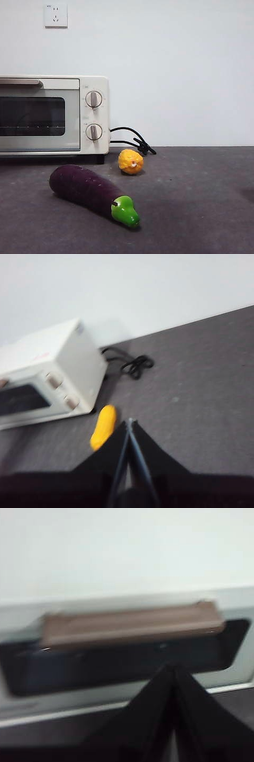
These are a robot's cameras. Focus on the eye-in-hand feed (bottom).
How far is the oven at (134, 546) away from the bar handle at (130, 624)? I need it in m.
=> 0.079 meters
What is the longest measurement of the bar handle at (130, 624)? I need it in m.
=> 0.134 meters
